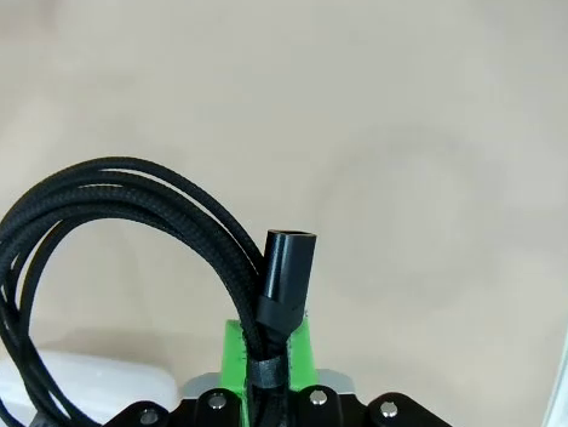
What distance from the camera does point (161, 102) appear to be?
335 mm

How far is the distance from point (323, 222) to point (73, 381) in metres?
0.238

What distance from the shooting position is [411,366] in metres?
0.360

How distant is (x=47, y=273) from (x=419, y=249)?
12.88 inches

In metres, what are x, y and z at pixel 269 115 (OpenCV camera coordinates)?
(-0.011, -0.076, 0.335)

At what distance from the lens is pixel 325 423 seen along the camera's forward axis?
0.091 metres

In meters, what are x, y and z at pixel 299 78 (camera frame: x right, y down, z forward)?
(0.013, -0.105, 0.330)

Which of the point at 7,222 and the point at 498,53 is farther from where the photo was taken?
the point at 498,53

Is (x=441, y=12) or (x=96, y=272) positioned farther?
(x=96, y=272)

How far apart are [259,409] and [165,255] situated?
0.774 feet

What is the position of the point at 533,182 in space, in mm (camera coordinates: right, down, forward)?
(214, -28, 335)

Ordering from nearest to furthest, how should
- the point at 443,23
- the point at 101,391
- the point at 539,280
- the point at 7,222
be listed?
1. the point at 7,222
2. the point at 101,391
3. the point at 443,23
4. the point at 539,280

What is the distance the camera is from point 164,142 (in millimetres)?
340

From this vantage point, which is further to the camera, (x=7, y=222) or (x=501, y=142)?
(x=501, y=142)

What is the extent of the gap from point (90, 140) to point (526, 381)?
457mm

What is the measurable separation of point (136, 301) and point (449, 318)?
0.271m

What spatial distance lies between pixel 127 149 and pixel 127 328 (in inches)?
6.12

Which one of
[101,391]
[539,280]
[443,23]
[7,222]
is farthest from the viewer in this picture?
[539,280]

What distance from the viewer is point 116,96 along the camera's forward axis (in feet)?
1.101

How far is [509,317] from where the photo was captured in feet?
1.152

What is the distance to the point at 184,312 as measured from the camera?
0.359 m

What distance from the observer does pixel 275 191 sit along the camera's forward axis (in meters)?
0.343

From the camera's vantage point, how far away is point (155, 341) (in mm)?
364
